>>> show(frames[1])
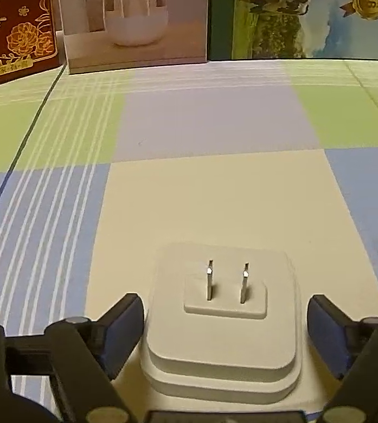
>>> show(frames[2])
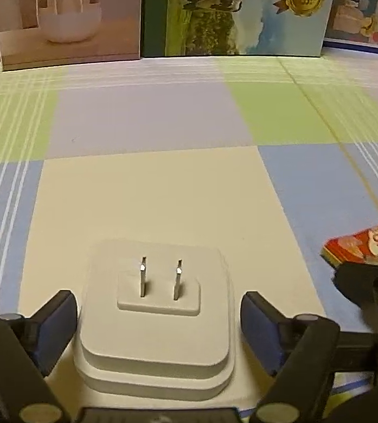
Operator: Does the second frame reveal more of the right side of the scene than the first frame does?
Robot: yes
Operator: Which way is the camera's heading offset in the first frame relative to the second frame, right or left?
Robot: left
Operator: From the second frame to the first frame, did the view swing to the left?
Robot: yes
